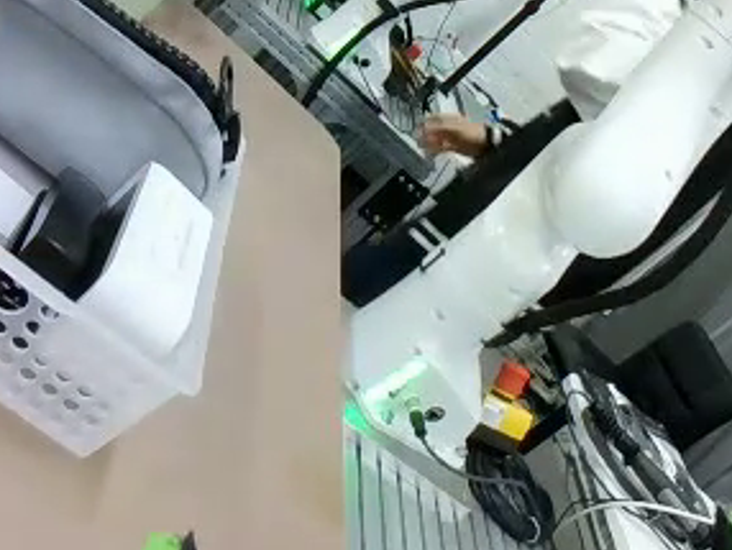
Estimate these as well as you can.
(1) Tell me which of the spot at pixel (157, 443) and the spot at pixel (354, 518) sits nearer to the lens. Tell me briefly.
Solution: Pretty sure it's the spot at pixel (157, 443).
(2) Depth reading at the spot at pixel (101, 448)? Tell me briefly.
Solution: 18.7 in.
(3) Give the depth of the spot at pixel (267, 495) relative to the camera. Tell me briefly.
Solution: 21.9 in or so.
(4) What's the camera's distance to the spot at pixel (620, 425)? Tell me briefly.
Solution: The spot at pixel (620, 425) sits about 53.8 in away.
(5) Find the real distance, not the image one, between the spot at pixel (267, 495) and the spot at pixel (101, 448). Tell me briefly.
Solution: Just about 4.8 in.
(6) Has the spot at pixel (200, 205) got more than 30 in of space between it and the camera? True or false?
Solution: false
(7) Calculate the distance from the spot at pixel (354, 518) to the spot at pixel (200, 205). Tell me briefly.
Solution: Just about 18.0 in.
